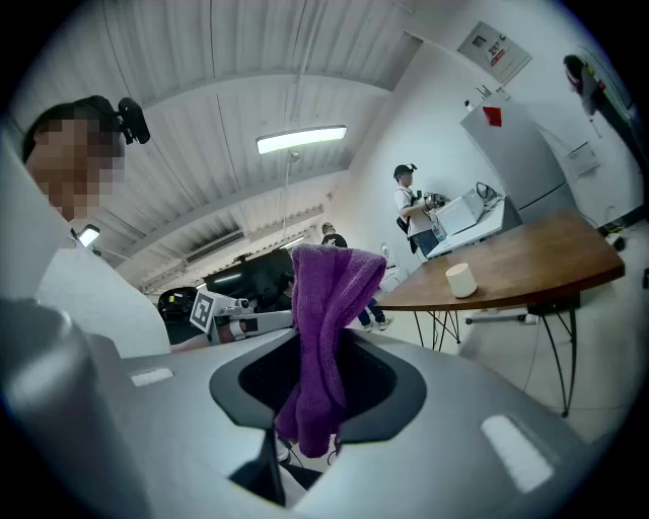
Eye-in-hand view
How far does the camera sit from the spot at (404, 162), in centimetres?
207.1 cm
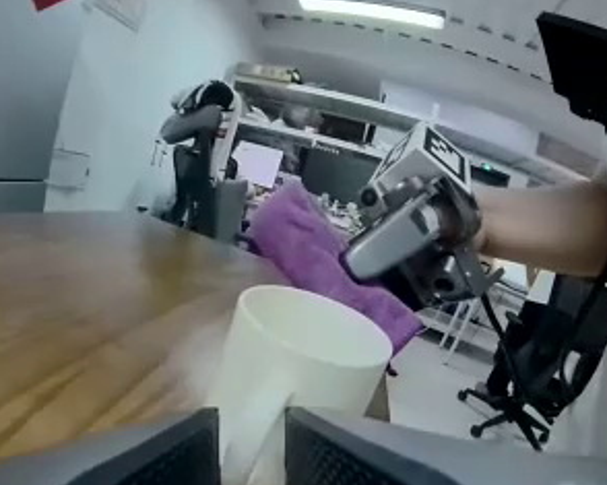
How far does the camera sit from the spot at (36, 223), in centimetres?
39.0 cm
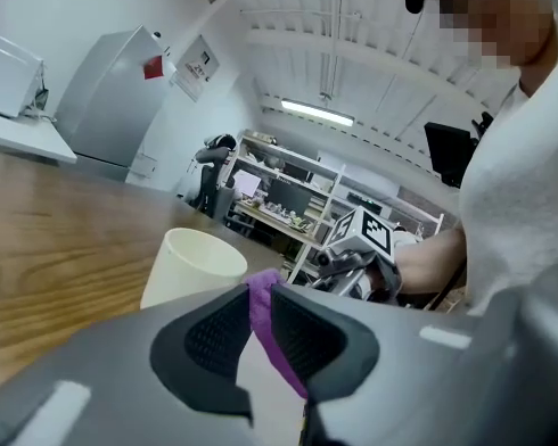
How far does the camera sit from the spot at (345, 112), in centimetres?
276.4 cm
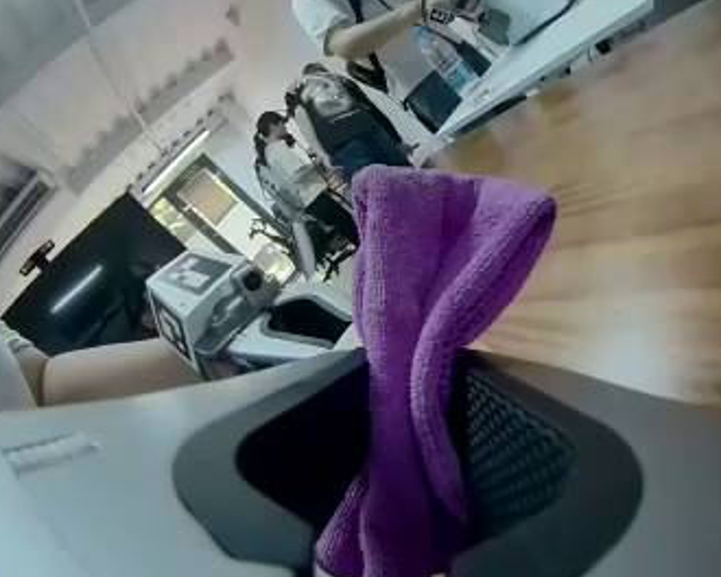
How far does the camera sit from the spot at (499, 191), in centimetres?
9.6 cm
